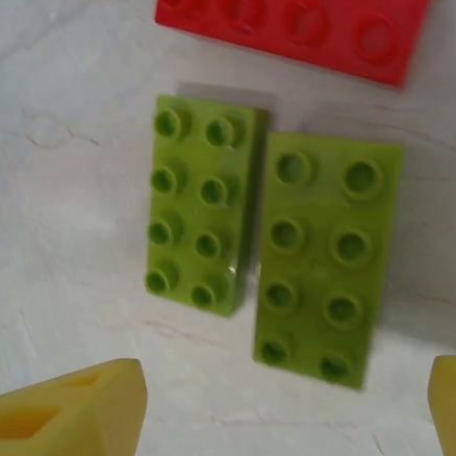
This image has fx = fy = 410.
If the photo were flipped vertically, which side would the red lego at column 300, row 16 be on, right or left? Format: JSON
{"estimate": "right"}

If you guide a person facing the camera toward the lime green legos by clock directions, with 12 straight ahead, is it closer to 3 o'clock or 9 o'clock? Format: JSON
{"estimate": "9 o'clock"}

